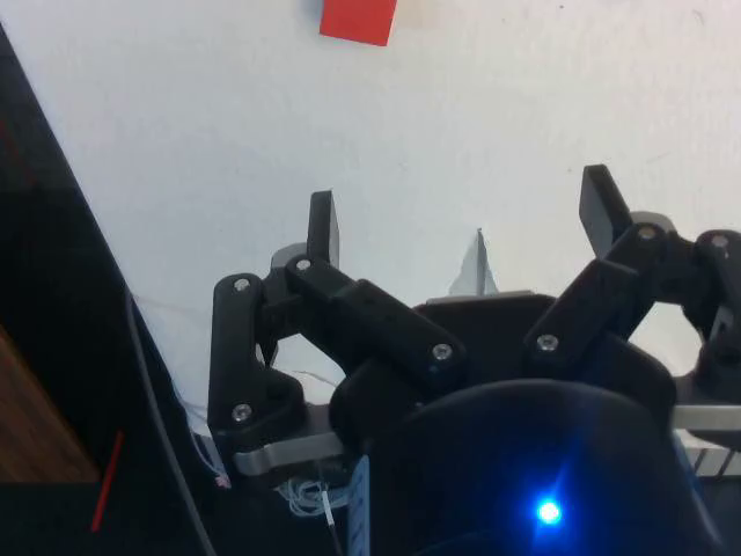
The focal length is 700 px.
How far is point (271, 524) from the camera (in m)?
1.09
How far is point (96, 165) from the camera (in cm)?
65.1
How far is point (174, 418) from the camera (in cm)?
108.6
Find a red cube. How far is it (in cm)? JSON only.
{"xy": [360, 19], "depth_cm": 49.3}
